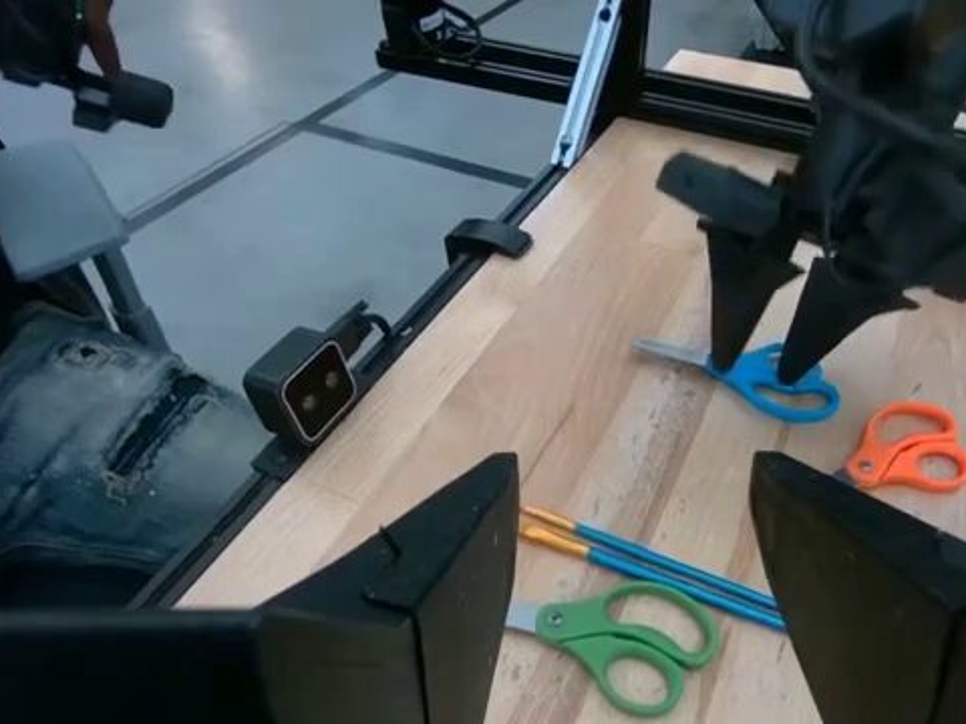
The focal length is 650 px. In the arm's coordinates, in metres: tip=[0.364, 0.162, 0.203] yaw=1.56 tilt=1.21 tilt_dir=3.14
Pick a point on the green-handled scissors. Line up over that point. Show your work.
Green-handled scissors: pixel (574, 626)
Spot straight below the gripper: below the picture
Error right in the picture ~ -0.012 m
Error up in the picture ~ 0.067 m
Picture right, in the arm's axes = (cos(yaw), sin(yaw)) = (cos(1.56), sin(1.56)) = (0.011, 1.000)
Picture up, in the arm's axes = (-sin(yaw), cos(yaw)) = (-1.000, 0.011)
Move = error right * picture right + error up * picture up = -0.012 * (0.011, 1.000) + 0.067 * (-1.000, 0.011) = (-0.067, -0.011) m
Goal = tip + move = (0.364, 0.162) + (-0.067, -0.011) = (0.297, 0.151) m
Length of the move = sqrt((-0.067)**2 + (-0.011)**2) = 0.068 m
Already lined up (within 0.02 m)? 0.068 >= 0.02, so no
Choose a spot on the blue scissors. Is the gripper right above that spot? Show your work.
Blue scissors: pixel (753, 375)
Spot straight below the gripper: below the picture
Error right in the picture ~ 0.095 m
Error up in the picture ~ 0.217 m
Picture right, in the arm's axes = (cos(yaw), sin(yaw)) = (cos(1.56), sin(1.56)) = (0.011, 1.000)
Picture up, in the arm's axes = (-sin(yaw), cos(yaw)) = (-1.000, 0.011)
Move = error right * picture right + error up * picture up = 0.095 * (0.011, 1.000) + 0.217 * (-1.000, 0.011) = (-0.216, 0.097) m
Goal = tip + move = (0.364, 0.162) + (-0.216, 0.097) = (0.148, 0.259) m
Length of the move = sqrt((-0.216)**2 + 0.097**2) = 0.237 m
Lined up (within 0.02 m)? 0.237 >= 0.02, so no
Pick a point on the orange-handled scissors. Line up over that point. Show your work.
Orange-handled scissors: pixel (882, 463)
Spot straight below the gripper: below the picture
Error right in the picture ~ 0.151 m
Error up in the picture ~ 0.155 m
Picture right, in the arm's axes = (cos(yaw), sin(yaw)) = (cos(1.56), sin(1.56)) = (0.011, 1.000)
Picture up, in the arm's axes = (-sin(yaw), cos(yaw)) = (-1.000, 0.011)
Move = error right * picture right + error up * picture up = 0.151 * (0.011, 1.000) + 0.155 * (-1.000, 0.011) = (-0.153, 0.153) m
Goal = tip + move = (0.364, 0.162) + (-0.153, 0.153) = (0.211, 0.315) m
Length of the move = sqrt((-0.153)**2 + 0.153**2) = 0.216 m
Already lined up (within 0.02 m)? 0.216 >= 0.02, so no
